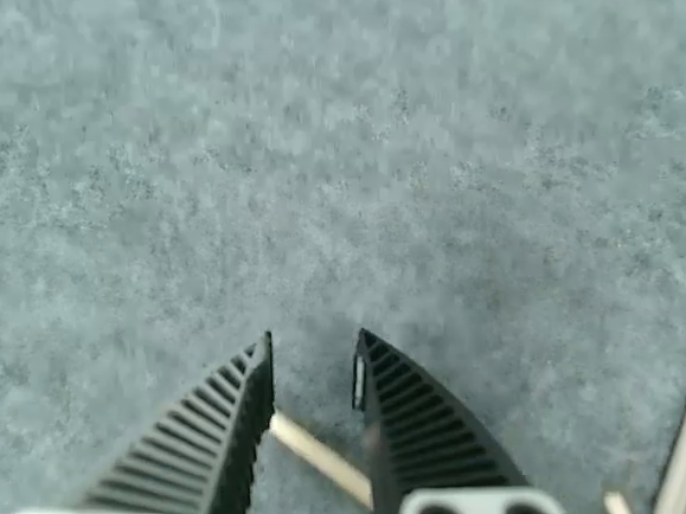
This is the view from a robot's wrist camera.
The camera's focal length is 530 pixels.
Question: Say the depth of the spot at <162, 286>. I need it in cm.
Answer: Around 16 cm.

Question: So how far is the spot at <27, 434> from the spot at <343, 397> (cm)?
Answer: Around 9 cm.

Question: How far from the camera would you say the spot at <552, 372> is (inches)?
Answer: Around 7 in.

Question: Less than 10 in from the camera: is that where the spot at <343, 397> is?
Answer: Yes.

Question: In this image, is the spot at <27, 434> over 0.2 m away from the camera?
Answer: No.

